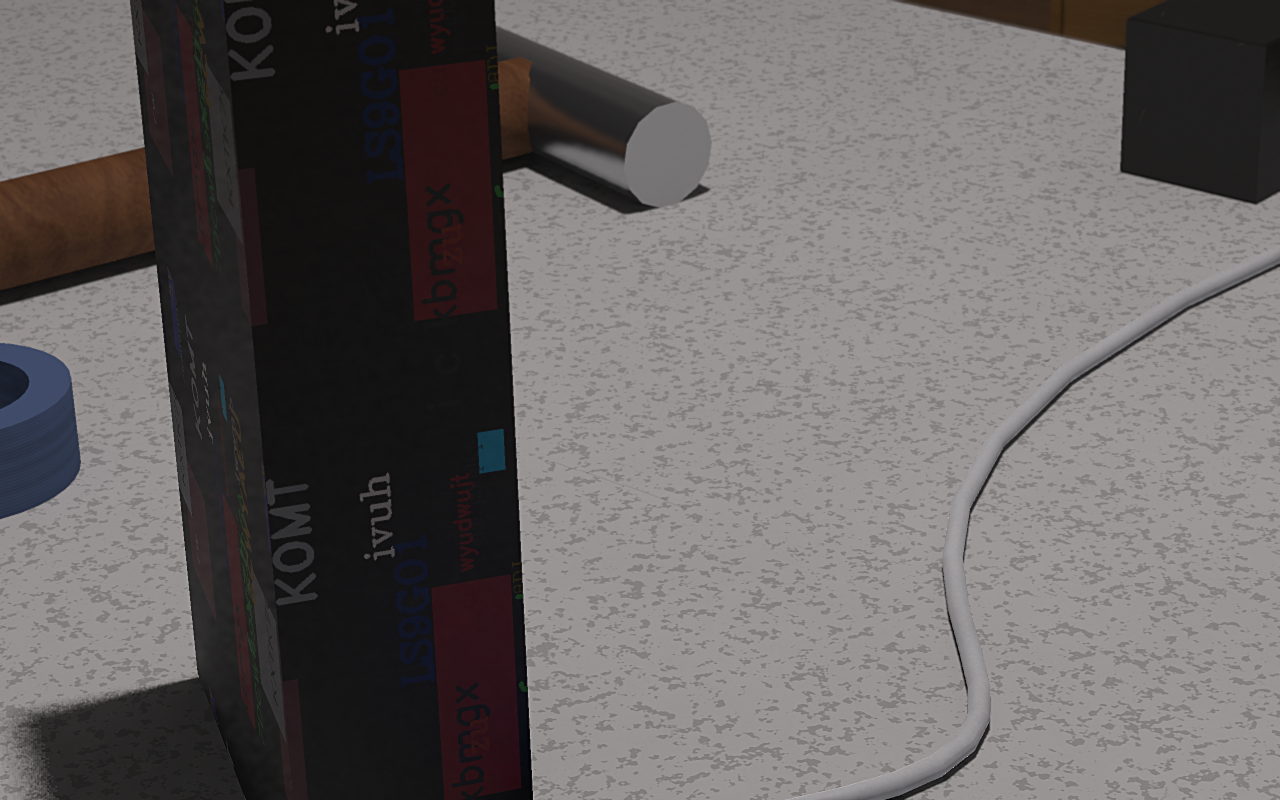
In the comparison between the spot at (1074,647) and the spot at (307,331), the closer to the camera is the spot at (307,331).
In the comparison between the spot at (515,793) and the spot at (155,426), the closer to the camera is the spot at (515,793).
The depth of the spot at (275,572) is 419 mm.
